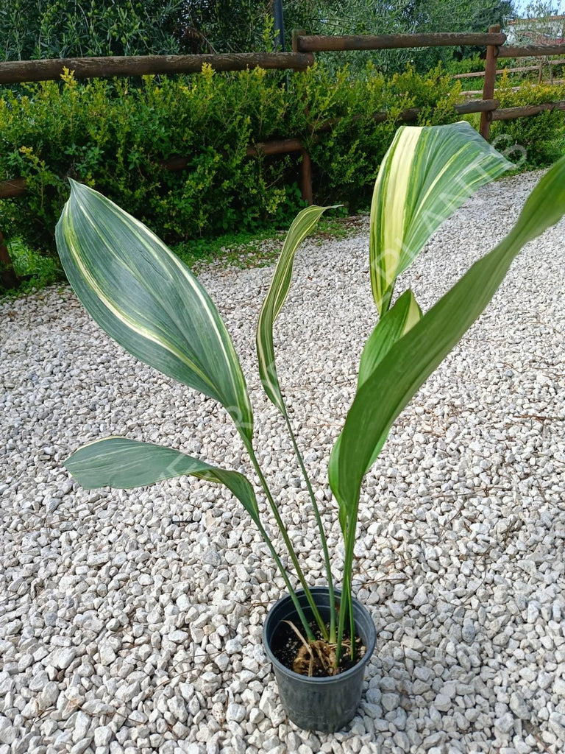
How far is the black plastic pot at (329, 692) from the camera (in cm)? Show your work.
Endpoints: (322, 587), (322, 732)
Physical size ≈ 25.3 cm
Size in pixels = 732 - 587 = 145 px
Focal length ≈ 570 px
Distance from the camera = focal length × physical size / size in pixels = 570 × 25.3 / 145 = 99.5 cm
